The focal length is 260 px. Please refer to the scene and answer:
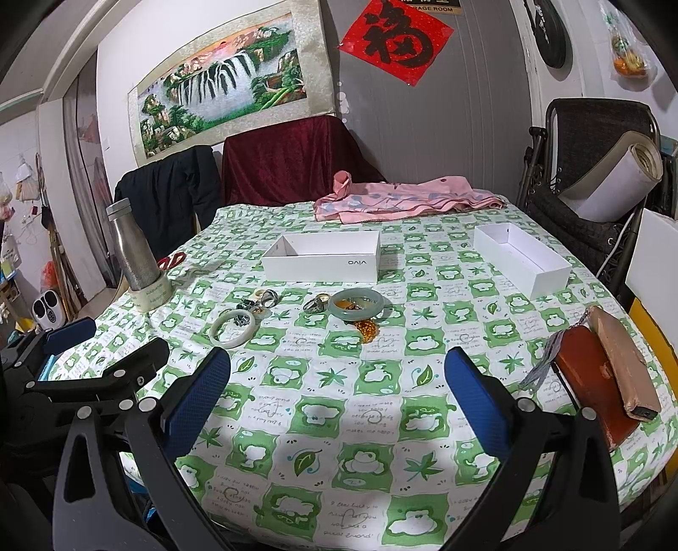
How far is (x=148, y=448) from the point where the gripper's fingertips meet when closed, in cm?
10.0

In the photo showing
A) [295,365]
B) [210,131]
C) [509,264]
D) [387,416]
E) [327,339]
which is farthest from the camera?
[210,131]

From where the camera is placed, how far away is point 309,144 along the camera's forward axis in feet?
2.441

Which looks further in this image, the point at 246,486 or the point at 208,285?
the point at 208,285

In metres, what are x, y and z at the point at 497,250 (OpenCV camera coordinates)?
(0.259, -0.044, 0.362)

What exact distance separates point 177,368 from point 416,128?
1.001 metres

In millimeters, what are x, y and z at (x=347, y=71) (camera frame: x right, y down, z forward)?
(42, -777, 759)

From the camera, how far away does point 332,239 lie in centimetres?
47.1

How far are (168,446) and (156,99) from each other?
5.132 feet

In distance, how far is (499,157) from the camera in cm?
78.9

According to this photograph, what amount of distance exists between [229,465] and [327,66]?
1.091 meters

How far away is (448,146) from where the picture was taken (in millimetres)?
829

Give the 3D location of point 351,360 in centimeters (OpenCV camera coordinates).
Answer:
(1.5, 8.7, 26.3)

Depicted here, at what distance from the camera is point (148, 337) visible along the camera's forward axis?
315 millimetres

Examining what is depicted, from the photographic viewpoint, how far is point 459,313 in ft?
0.981

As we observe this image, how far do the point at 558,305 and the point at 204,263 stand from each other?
2.218ft

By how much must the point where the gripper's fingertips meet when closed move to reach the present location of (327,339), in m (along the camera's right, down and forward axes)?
(-0.011, 0.036, 0.167)

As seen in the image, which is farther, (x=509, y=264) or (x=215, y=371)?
(x=509, y=264)

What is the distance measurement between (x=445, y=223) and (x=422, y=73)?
647 mm

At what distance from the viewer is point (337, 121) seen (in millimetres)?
767

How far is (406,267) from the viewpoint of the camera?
1.352 feet

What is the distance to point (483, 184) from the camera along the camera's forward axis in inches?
33.96

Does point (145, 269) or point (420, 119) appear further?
point (420, 119)

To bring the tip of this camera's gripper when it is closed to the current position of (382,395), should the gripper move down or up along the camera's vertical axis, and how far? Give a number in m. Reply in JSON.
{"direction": "down", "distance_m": 0.072}

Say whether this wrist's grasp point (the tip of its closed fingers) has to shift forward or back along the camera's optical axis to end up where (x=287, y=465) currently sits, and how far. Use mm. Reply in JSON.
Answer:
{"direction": "forward", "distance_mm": 39}

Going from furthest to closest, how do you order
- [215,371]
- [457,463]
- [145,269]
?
[145,269]
[457,463]
[215,371]

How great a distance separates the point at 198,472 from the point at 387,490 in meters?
0.160
